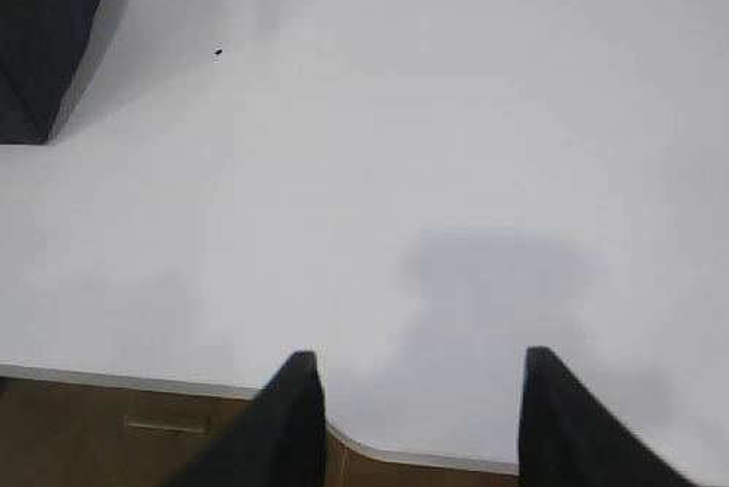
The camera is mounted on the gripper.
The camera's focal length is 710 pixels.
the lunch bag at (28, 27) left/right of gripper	left
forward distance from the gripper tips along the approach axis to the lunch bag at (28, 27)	353 mm
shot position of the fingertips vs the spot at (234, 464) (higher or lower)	higher
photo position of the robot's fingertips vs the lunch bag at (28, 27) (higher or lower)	lower
